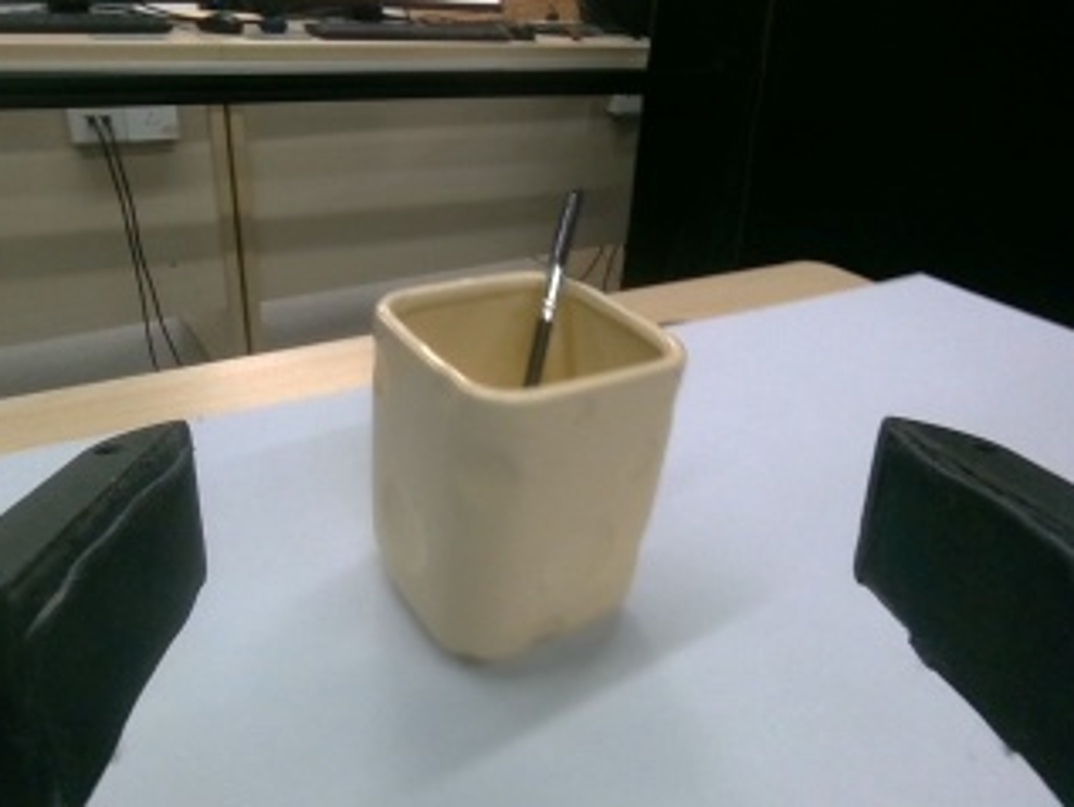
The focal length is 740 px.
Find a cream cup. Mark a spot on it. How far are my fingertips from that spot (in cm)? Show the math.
Where the fingertips would meet: at (518, 452), depth ≈ 11.4 cm
Cream cup: at (520, 476), depth ≈ 20.5 cm
Forward = object depth - fingertip depth = 20.5 - 11.4 = 9.1 cm
Right of the fingertips ≈ 0.8 cm
Down from the fingertips ≈ 1.3 cm
Total distance = √(forward² + right² + down²) = √(9.1² + 0.8² + 1.3²) = 9.2 cm
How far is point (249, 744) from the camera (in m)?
0.22
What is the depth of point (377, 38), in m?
1.44
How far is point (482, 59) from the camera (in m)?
1.22
